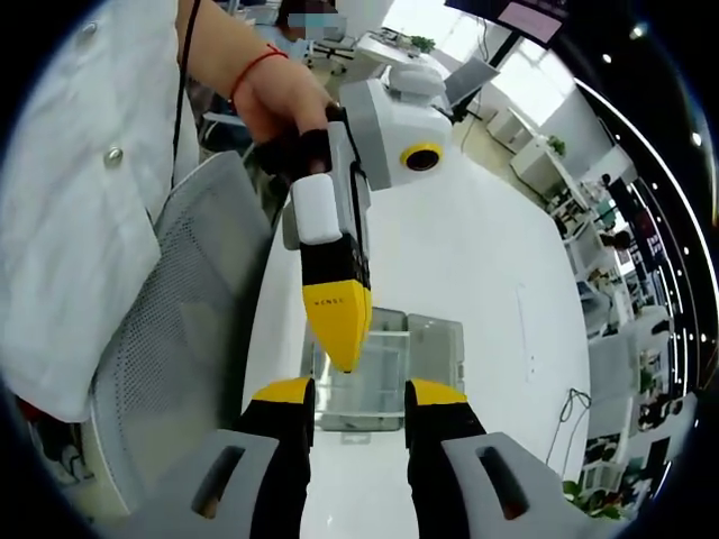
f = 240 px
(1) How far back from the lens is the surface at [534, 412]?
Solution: 38.5 cm
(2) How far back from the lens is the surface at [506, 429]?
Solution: 34.3 cm
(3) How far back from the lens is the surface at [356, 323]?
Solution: 11.0 cm
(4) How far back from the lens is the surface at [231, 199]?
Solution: 24.0 cm
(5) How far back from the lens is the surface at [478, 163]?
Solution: 252.9 cm
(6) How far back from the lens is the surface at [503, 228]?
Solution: 61.2 cm
